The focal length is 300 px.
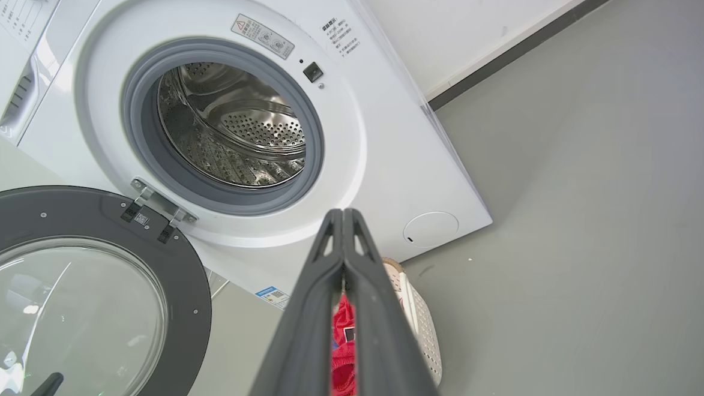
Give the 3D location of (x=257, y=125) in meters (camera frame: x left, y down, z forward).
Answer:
(0.288, -0.220, 0.883)

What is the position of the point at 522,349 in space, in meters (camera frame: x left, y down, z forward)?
(-0.274, 0.245, 0.479)

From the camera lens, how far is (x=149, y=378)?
480 millimetres

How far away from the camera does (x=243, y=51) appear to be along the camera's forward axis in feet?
1.34

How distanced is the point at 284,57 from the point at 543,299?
56.7 centimetres

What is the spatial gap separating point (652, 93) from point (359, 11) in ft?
2.17

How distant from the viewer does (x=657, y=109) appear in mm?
585

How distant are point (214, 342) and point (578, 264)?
1.11 metres

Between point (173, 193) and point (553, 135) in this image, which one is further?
point (553, 135)

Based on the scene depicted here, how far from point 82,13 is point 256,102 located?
1.599ft

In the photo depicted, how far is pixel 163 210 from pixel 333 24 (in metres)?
0.48

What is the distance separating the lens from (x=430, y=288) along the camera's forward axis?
649mm

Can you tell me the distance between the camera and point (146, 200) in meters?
0.56

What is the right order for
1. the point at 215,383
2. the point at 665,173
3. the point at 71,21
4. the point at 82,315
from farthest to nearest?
the point at 215,383, the point at 665,173, the point at 82,315, the point at 71,21

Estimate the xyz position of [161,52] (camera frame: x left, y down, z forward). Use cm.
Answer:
(26.9, -20.5, 40.2)

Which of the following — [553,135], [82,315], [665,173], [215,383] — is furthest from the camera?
[215,383]

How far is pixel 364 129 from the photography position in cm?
47.2

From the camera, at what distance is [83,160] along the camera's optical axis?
503 millimetres

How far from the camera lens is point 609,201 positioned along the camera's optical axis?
1.771ft

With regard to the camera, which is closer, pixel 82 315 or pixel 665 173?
pixel 82 315

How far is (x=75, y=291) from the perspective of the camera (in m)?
0.43

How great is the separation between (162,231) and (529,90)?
3.241 feet
